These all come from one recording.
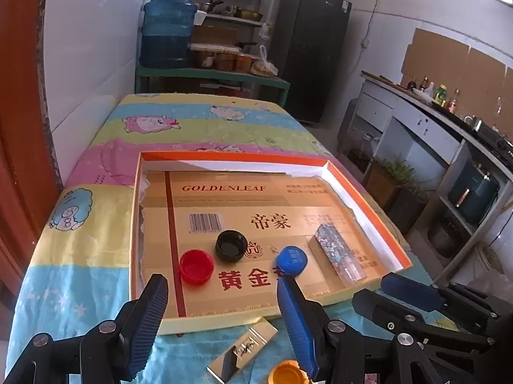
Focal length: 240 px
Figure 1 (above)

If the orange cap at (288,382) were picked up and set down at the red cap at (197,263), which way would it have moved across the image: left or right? left
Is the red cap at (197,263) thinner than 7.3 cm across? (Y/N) Y
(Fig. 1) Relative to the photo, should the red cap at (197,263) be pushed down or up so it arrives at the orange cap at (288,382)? down
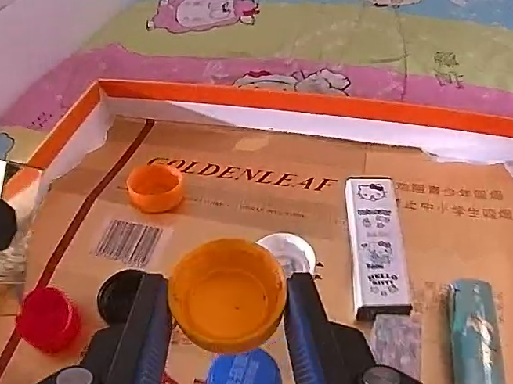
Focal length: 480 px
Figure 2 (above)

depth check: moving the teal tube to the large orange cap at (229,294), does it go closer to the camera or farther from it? closer
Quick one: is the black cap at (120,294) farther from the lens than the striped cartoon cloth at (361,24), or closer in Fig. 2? closer
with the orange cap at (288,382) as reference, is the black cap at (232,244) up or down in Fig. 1 up
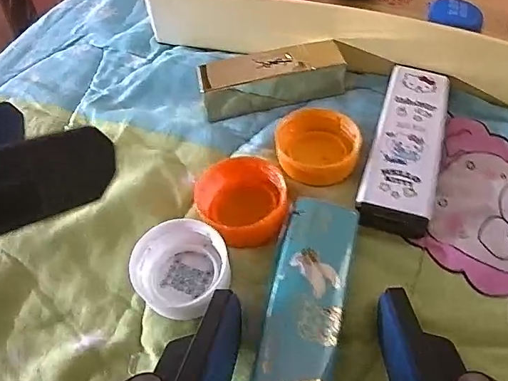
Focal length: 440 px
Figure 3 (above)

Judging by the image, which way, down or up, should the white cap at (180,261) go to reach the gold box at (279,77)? up
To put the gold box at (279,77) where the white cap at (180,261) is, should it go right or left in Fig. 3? left
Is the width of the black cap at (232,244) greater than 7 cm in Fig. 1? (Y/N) N
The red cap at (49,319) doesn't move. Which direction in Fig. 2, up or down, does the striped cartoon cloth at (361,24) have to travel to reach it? down
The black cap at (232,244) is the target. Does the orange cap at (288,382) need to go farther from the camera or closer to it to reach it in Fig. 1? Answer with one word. farther
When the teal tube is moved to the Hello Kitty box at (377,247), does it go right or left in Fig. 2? left
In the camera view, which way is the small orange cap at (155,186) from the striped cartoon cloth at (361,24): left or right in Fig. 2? left
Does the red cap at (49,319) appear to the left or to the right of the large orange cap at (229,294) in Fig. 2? left
